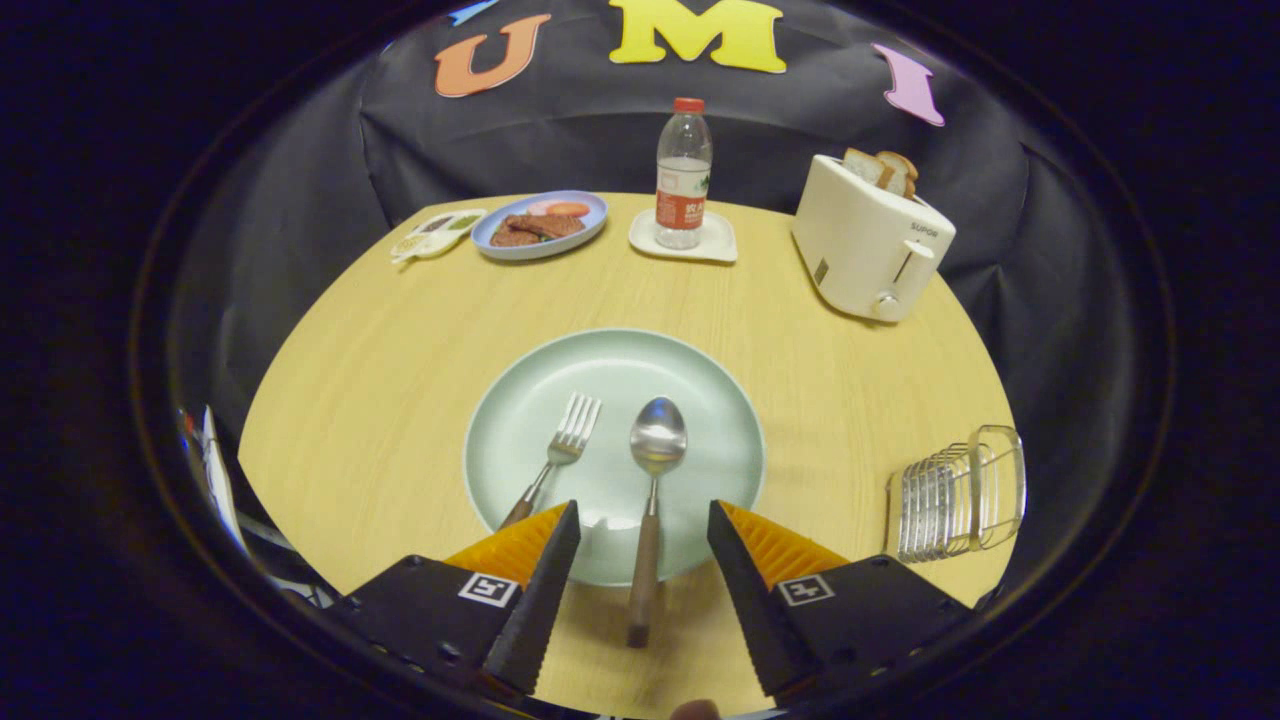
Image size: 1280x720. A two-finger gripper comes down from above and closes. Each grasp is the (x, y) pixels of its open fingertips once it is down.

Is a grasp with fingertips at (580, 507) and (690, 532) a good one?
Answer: No

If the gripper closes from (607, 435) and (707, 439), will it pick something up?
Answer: Yes

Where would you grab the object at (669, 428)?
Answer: [[619, 455], [697, 450]]

